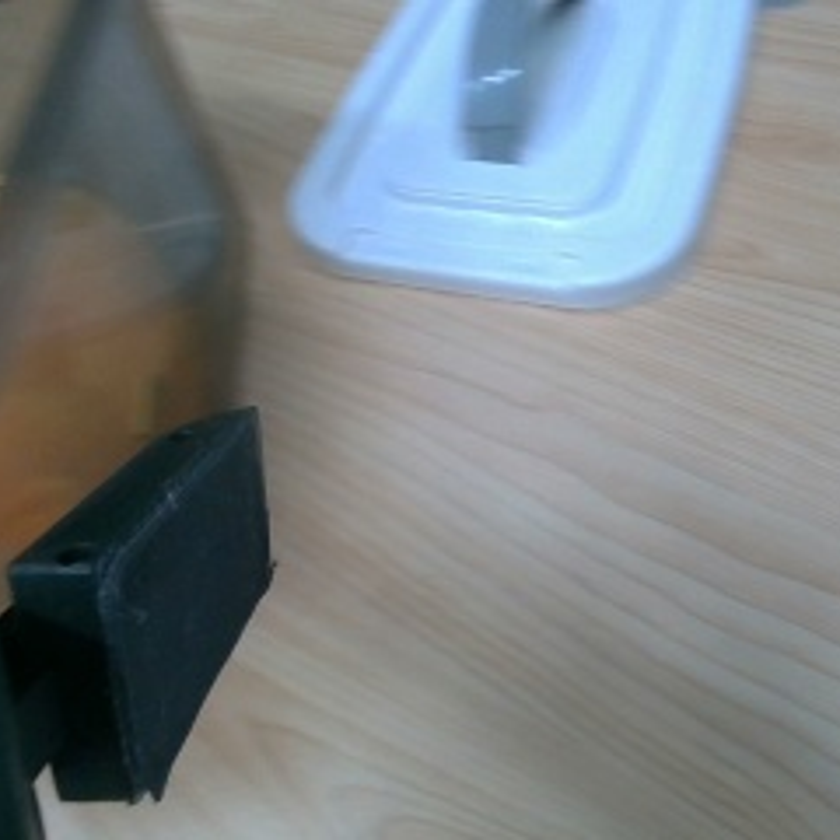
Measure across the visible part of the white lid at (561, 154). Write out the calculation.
Real size ≈ 17.3 cm
Edges: (313, 154), (722, 154)
Apparent size = 722 - 313 = 409 px
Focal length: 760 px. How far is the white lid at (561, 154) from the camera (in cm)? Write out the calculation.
Depth = focal length · real size / apparent size = 760 · 17.3 / 409 = 32.1 cm
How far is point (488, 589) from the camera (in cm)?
22.6
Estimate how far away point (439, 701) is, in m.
0.212
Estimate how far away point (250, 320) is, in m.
0.302
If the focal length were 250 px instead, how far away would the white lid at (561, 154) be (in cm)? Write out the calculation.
Depth = focal length · real size / apparent size = 250 · 17.3 / 409 = 10.6 cm
